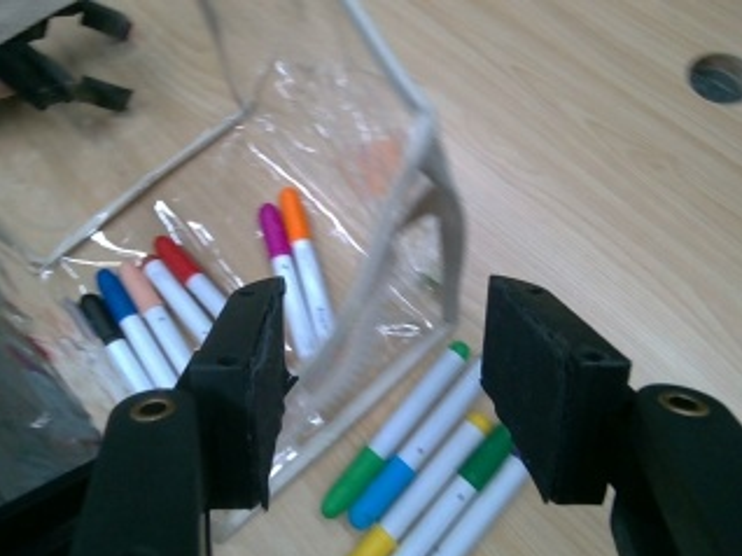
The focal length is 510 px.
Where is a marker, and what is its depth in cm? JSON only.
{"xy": [365, 468], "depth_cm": 30.2}
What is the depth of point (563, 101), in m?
0.399
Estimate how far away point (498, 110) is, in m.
0.401
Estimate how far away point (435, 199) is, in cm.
17.9
